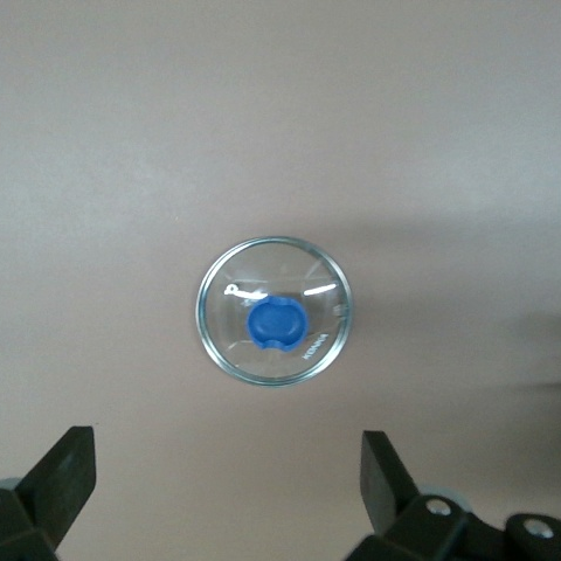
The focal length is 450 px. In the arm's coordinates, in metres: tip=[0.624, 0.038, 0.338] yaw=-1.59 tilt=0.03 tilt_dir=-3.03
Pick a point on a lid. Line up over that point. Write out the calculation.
Lid: at (268, 326)
Going straight down, the gripper lands at: (247, 304)
Error right in the picture ≈ 0.021 m
Error up in the picture ≈ -0.016 m
Picture right, in the arm's axes = (cos(yaw), sin(yaw)) = (cos(-1.59), sin(-1.59)) = (-0.019, -1.000)
Picture up, in the arm's axes = (-sin(yaw), cos(yaw)) = (1.000, -0.019)
Move = error right × picture right + error up × picture up = 0.021 × (-0.019, -1.000) + (-0.016) × (1.000, -0.019) = (-0.016, -0.021) m
Target = tip + move = (0.624, 0.038) + (-0.016, -0.021) = (0.608, 0.017) m
Length of the move = √((-0.016)² + (-0.021)²) = 0.026 m
Lined up to begin with (within 0.02 m)? 0.026 ≥ 0.02, so no
